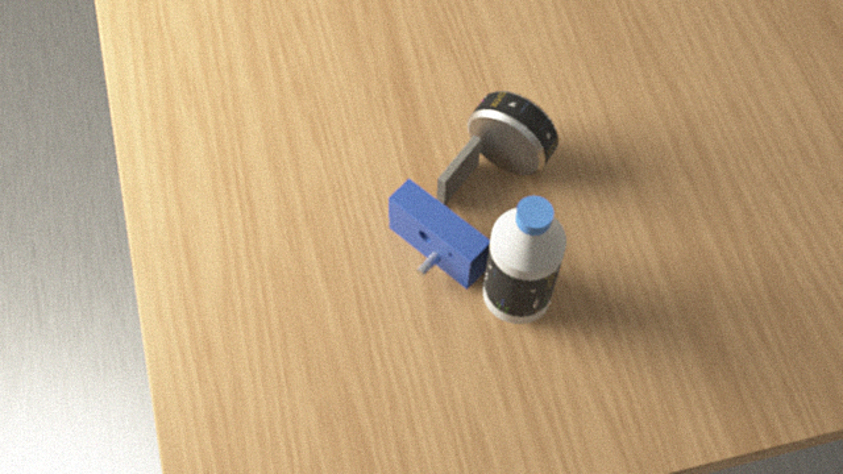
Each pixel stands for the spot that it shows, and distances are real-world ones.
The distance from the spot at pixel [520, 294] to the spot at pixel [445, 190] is 14 centimetres.
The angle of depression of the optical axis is 61 degrees.
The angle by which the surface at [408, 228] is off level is 90 degrees.
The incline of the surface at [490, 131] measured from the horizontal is 90 degrees.
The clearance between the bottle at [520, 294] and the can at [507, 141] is 8 centimetres.
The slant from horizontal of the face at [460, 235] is 0 degrees.
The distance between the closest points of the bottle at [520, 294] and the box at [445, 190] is 8 centimetres.
